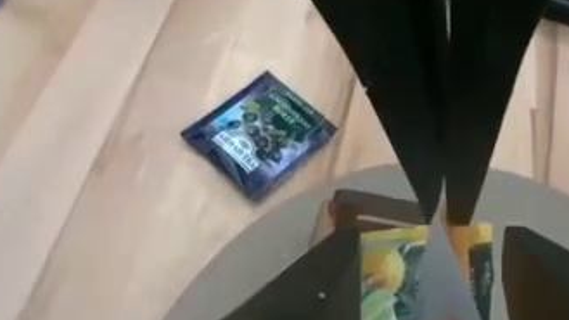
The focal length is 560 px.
In the real scene, the spot at pixel (357, 277) and the spot at pixel (0, 49) are separated by 36 centimeters, point to point.
From the lens, the spot at pixel (225, 142) is about 36 centimeters away.
From the spot at pixel (334, 313) to the spot at pixel (225, 142) it is 29 centimeters.
The spot at pixel (455, 307) lies at roughly 8 centimeters from the camera.
Between the spot at pixel (0, 49) and the spot at pixel (457, 201), the one lying at greater depth is the spot at pixel (0, 49).
Straight-line distance, the spot at pixel (351, 137) to the spot at pixel (455, 307): 29 centimeters.
Seen from the camera, of the spot at pixel (357, 277) and the spot at pixel (351, 137) the further one is the spot at pixel (351, 137).
